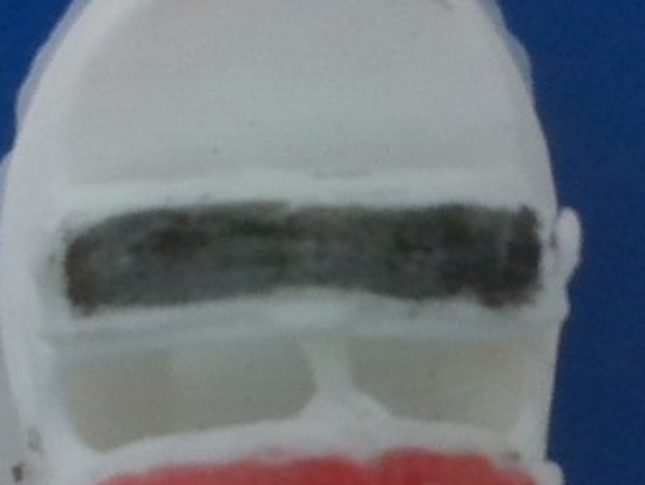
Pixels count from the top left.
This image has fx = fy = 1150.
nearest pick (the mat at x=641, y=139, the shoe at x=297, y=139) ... The shoe
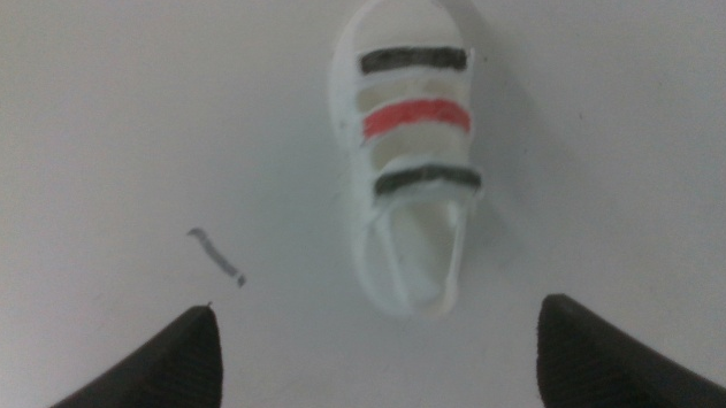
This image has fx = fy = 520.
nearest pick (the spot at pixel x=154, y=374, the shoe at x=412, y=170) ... The spot at pixel x=154, y=374
